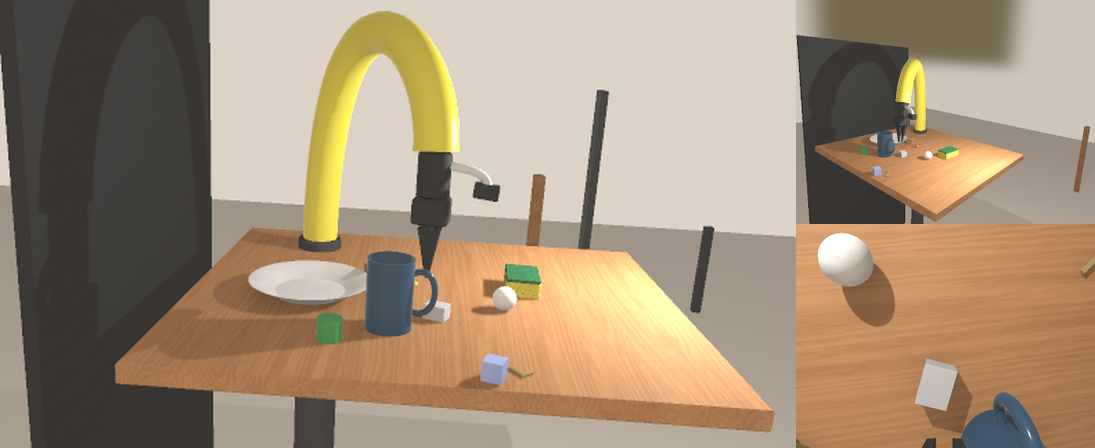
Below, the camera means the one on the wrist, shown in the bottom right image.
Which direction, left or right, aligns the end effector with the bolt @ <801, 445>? left
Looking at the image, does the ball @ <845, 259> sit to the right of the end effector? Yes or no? no
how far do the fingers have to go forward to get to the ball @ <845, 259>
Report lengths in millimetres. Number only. 26
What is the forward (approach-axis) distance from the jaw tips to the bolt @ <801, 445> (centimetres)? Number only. 5.4
